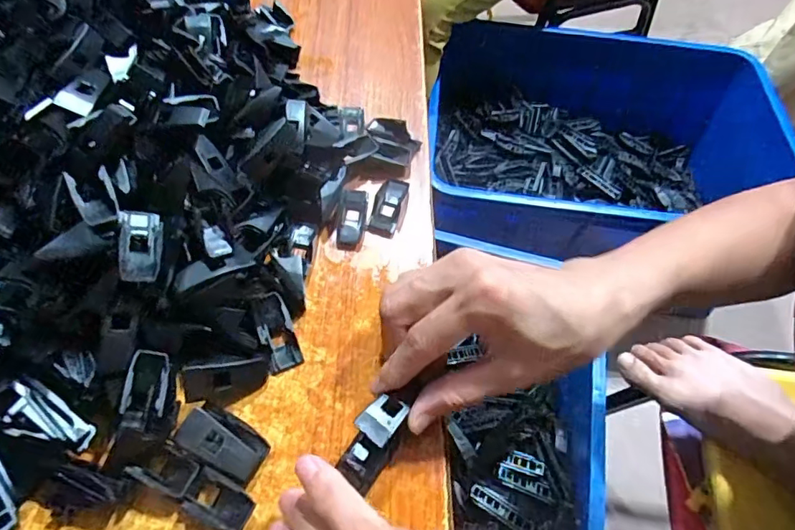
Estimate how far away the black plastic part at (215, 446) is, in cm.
24.6
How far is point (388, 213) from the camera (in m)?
0.33
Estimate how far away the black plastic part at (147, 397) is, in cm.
23.6
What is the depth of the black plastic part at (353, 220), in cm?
33.0
